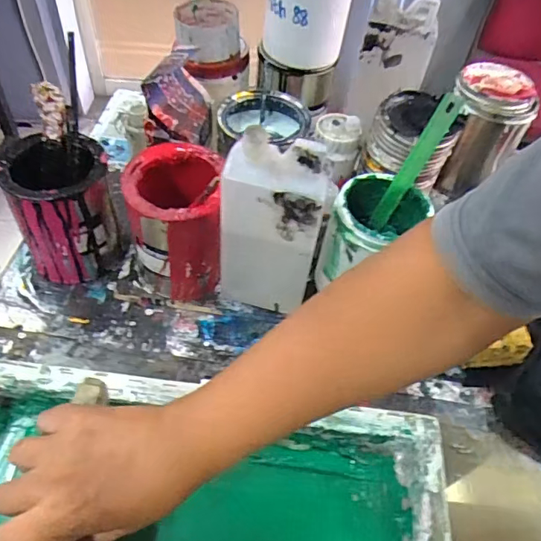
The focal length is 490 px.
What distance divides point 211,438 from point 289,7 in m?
0.482

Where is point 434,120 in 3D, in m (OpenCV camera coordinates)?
(0.154, -0.141, 0.453)

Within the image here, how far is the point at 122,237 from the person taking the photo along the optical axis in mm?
624

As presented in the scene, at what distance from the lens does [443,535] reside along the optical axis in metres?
0.413

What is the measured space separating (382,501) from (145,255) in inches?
13.24

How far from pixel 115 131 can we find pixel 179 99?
25.1cm

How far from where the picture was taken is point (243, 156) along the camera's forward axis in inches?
16.28

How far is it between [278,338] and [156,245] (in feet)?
0.698

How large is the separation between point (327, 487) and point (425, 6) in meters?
0.587

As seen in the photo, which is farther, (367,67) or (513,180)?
(367,67)

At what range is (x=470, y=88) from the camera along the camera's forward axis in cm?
64.8

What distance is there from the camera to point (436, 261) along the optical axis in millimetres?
282

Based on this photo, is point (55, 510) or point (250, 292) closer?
point (55, 510)

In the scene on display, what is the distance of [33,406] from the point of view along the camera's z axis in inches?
18.69

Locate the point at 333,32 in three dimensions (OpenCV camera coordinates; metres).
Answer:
(0.078, -0.292, 0.588)

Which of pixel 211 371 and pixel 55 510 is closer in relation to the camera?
pixel 55 510

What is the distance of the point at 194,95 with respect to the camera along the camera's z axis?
58.7 cm

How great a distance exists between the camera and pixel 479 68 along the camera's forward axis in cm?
68.6

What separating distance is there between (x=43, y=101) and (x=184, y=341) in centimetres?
29.7

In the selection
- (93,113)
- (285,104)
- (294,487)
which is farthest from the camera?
(93,113)

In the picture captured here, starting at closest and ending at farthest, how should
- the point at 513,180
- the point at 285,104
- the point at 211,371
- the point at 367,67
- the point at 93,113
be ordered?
the point at 513,180 < the point at 211,371 < the point at 285,104 < the point at 367,67 < the point at 93,113

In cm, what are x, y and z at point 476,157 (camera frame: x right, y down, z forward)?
(30.0, -16.5, 70.5)

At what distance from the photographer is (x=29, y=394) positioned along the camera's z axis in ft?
1.526
